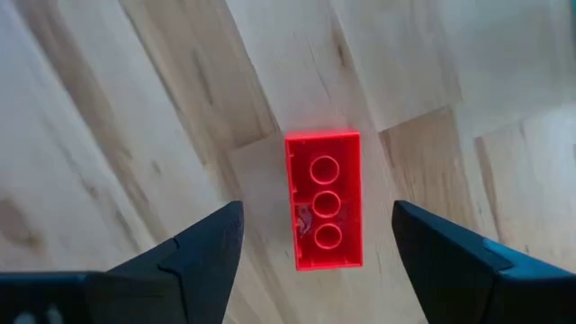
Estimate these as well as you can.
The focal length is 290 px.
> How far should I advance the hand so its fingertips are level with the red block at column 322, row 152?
Close to 1.0 inches.
